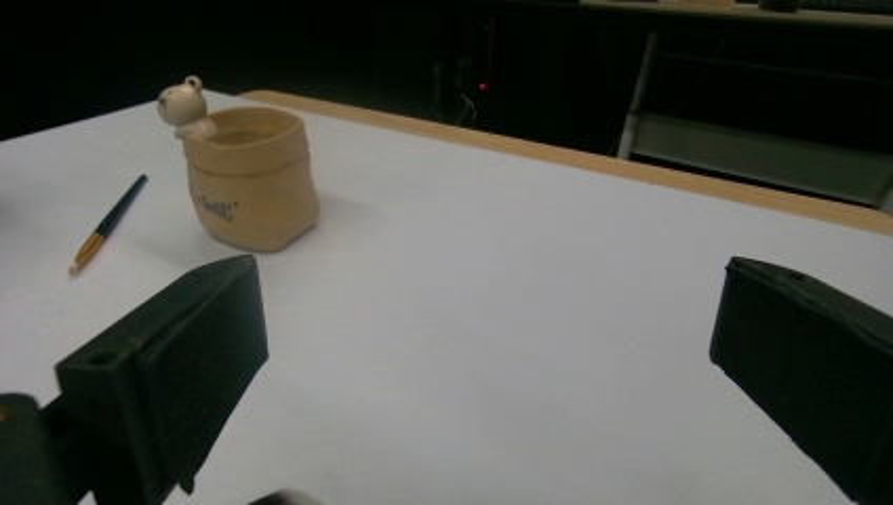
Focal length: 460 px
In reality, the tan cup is eight centimetres wide.
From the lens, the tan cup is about twenty-eight centimetres away.
